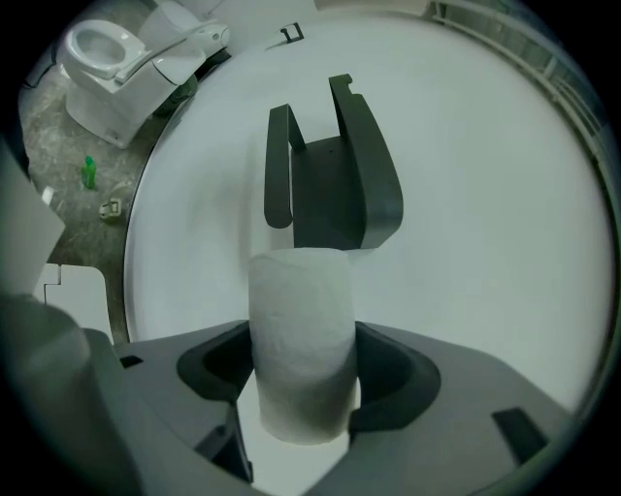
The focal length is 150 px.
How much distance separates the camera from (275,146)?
119 millimetres

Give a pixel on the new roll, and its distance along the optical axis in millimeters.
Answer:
[301,310], 67 millimeters

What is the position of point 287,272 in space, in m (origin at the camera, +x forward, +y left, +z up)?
(0.068, 0.010, -0.011)

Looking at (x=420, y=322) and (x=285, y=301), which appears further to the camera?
(x=420, y=322)

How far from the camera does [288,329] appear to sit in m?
0.07

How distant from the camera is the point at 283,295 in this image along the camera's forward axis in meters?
0.07

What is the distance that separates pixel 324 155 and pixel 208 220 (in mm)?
247

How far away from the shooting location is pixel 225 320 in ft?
0.69

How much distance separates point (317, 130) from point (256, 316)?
0.943ft

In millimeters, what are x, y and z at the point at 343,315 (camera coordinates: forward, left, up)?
(72, -18, -35)

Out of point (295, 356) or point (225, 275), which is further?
point (225, 275)

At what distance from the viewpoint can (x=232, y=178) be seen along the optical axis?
0.25 metres

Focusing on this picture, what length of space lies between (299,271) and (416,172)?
209 millimetres

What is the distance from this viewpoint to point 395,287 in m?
0.15

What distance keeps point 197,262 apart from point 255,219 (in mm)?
160

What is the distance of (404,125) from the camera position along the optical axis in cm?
17.1

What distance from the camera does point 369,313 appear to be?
0.507ft

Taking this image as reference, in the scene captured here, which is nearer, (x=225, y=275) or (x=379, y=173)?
(x=379, y=173)
